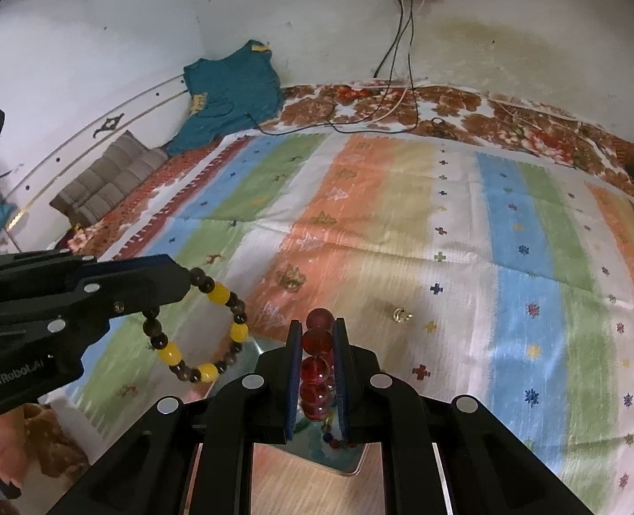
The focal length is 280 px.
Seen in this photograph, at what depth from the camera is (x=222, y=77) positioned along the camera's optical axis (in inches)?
35.70

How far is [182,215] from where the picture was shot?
528 mm

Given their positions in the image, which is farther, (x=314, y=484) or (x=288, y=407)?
(x=314, y=484)

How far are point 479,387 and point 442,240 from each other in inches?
8.59

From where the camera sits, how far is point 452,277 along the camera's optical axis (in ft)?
1.076

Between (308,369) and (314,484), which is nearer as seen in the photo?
(308,369)

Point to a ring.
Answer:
(402,315)

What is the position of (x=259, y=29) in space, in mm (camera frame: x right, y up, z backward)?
(-242, 956, -844)

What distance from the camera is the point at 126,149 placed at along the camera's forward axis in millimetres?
717

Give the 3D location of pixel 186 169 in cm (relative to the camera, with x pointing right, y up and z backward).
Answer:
(-37.0, 25.0, -69.6)

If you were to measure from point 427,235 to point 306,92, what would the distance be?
2.670ft

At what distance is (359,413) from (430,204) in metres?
0.433

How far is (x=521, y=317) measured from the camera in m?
0.268

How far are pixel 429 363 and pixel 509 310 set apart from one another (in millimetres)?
130

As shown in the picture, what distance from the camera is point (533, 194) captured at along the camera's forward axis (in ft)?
1.404

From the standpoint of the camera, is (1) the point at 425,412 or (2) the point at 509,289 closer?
(1) the point at 425,412

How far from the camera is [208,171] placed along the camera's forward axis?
659mm

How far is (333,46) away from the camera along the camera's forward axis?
0.820 m
